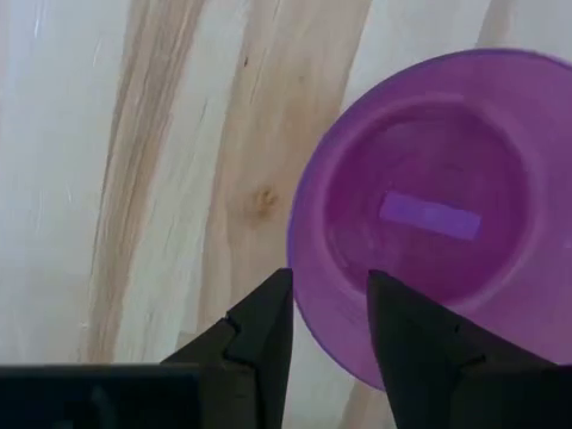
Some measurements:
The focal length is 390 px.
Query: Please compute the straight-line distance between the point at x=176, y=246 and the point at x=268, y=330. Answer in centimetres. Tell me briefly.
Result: The distance of the point at x=176, y=246 from the point at x=268, y=330 is about 13.6 centimetres.
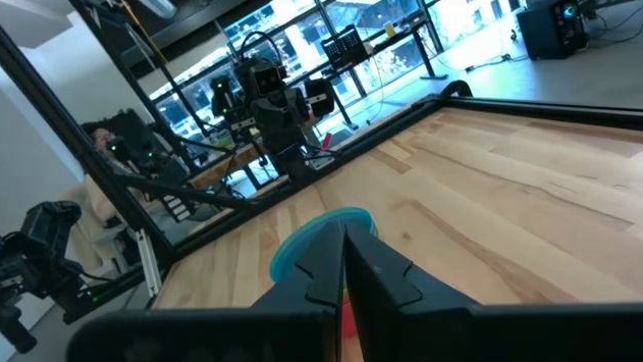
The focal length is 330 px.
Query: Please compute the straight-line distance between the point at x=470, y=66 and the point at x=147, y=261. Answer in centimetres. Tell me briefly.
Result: The distance of the point at x=470, y=66 from the point at x=147, y=261 is about 439.4 centimetres.
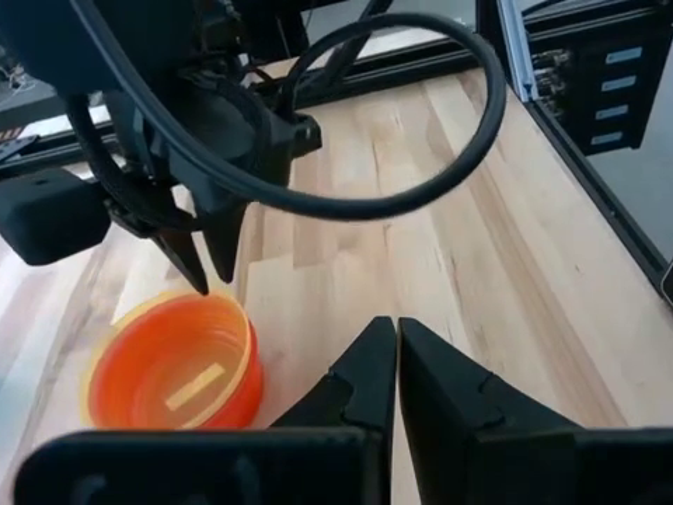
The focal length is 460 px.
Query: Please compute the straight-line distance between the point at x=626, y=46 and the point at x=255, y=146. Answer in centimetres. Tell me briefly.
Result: The distance of the point at x=626, y=46 from the point at x=255, y=146 is about 67.5 centimetres.
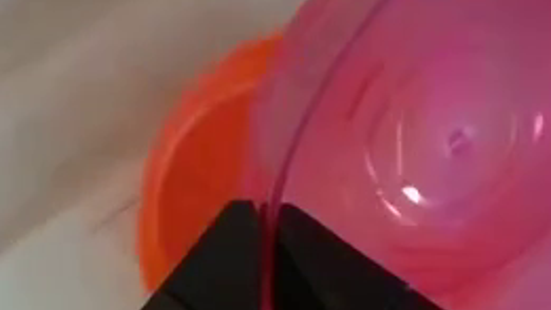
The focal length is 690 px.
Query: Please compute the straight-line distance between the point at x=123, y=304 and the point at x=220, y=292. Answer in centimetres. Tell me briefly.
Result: The distance of the point at x=123, y=304 from the point at x=220, y=292 is about 16.5 centimetres.
